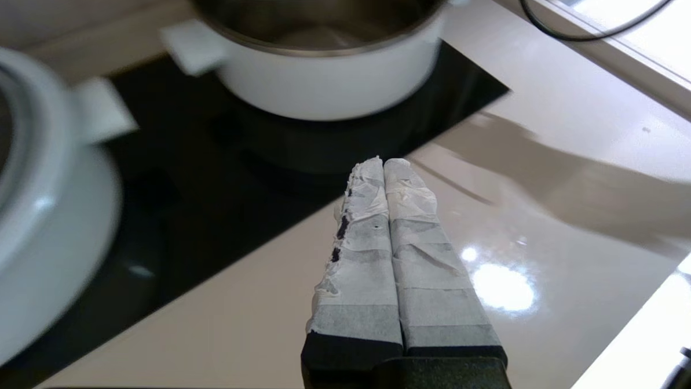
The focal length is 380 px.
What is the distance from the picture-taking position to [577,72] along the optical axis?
20.59 inches

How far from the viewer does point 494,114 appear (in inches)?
19.64

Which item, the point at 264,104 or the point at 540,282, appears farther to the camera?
the point at 264,104

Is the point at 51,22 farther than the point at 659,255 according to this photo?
Yes

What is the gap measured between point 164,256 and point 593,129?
53.3cm

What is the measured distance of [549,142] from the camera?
0.473 meters

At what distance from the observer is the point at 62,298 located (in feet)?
1.129

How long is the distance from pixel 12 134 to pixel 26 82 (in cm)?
6.1

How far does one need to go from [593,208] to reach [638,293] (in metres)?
0.101

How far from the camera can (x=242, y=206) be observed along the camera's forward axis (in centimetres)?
42.2

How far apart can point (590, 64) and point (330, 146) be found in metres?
0.394

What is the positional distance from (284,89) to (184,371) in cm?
30.0

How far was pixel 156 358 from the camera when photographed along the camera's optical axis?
33.4cm

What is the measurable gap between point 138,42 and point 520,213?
578 millimetres

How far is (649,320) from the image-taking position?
352mm

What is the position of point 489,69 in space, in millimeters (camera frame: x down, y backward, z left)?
(-180, -538, -208)

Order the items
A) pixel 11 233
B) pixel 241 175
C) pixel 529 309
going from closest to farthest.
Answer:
pixel 11 233 < pixel 529 309 < pixel 241 175

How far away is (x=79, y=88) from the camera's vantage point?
0.379 meters

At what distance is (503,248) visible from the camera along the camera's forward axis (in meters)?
0.403

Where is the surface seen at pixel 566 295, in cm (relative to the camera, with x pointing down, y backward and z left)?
(10.2, -37.3, -22.3)

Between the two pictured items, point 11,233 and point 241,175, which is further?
point 241,175

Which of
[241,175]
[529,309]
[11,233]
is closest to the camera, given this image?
[11,233]

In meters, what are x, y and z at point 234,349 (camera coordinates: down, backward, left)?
(0.140, -0.341, 0.100)
